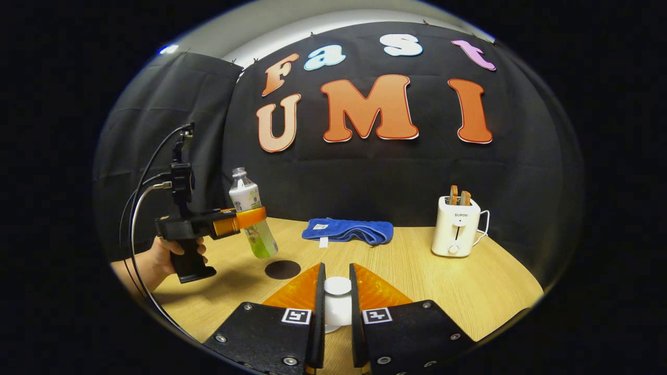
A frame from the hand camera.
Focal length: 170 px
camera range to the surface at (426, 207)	53.2 centimetres
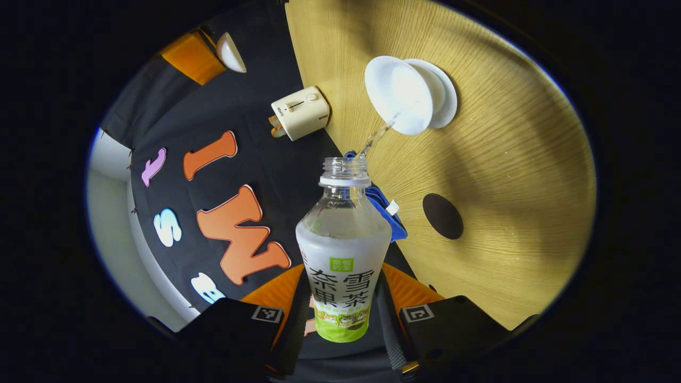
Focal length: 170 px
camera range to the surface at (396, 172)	30.1 centimetres
